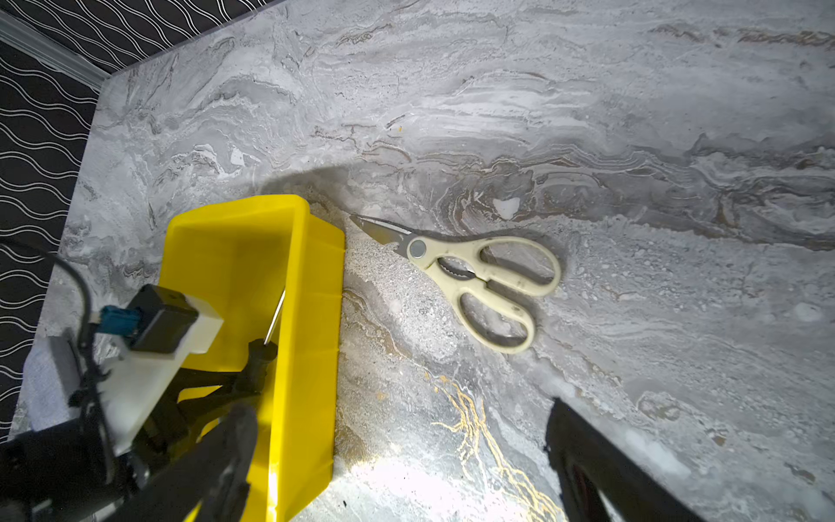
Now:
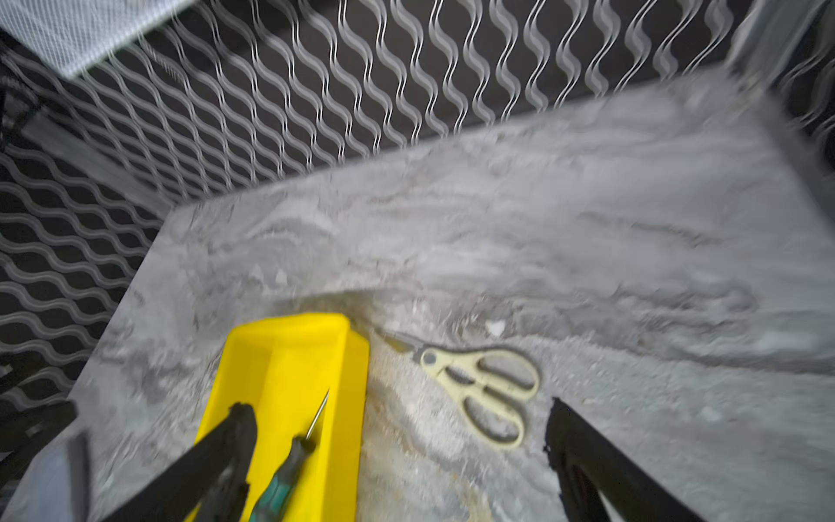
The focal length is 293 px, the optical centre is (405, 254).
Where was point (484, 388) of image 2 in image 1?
[486, 283]
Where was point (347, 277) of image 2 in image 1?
[315, 151]
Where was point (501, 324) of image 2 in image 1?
[515, 202]
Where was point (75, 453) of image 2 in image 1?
[59, 350]
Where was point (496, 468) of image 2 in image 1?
[495, 373]
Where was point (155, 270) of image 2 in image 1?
[99, 157]
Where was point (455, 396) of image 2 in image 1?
[449, 293]
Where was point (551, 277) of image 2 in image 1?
[593, 133]
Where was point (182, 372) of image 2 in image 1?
[146, 271]
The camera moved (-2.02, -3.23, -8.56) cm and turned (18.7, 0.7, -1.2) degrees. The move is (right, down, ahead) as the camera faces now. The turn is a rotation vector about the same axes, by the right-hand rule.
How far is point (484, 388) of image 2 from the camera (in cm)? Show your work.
In image 1: (486, 283)
Lens distortion: small, but non-square pixels can throw off triangulation
Estimated depth ≈ 30.1 cm
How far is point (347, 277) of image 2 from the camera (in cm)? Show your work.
In image 1: (315, 151)
Lens distortion: small
With the camera's turn undone = (315, 151) rotated by (-18.7, -0.7, 1.2) degrees = (317, 249)
Parallax in x = 317 - 347 = -30 px
Pixels from centre = 317 - 405 = -88 px
Depth = (focal length * move right - pixels from centre * move ahead) / parallax = (293 * (-2.02) - (-88) * (-8.56)) / (-30) = (-591.86 - 753.28) / (-30) = -1345.14 / (-30) = 44.8 cm
